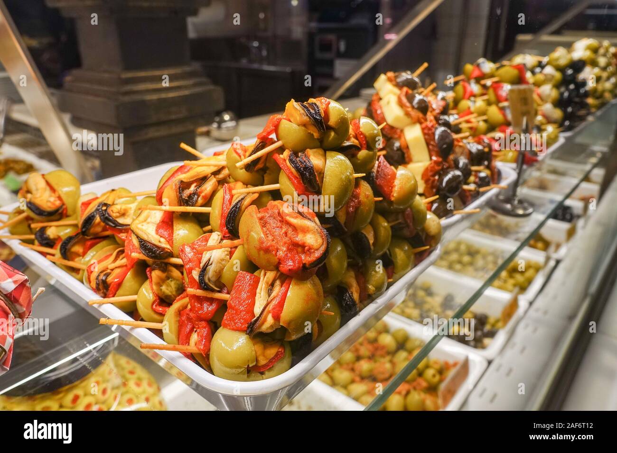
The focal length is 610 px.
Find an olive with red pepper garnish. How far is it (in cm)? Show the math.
Location: (284, 239)
Endpoints: (240, 220), (327, 256)
Span in the image = √((327 - 240)² + (256 - 220)²) = 94 px
Actual span ≈ 4.3 cm
Depth = focal length · actual span / span in the image = 610 · 4.3 / 94 = 27.9 cm
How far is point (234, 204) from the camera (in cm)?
30.5
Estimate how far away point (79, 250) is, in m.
0.367
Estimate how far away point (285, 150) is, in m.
0.309
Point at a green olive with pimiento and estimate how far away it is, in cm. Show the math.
Location: (302, 306)
Endpoints: (289, 339), (313, 276)
Span in the image = √((313 - 289)² + (339 - 276)²) = 67 px
Actual span ≈ 3.2 cm
Depth = focal length · actual span / span in the image = 610 · 3.2 / 67 = 29.1 cm
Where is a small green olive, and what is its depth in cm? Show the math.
Location: (335, 264)
Endpoints: (329, 291), (339, 239)
Span in the image = √((339 - 329)² + (291 - 239)²) = 53 px
Actual span ≈ 2.7 cm
Depth = focal length · actual span / span in the image = 610 · 2.7 / 53 = 31.1 cm
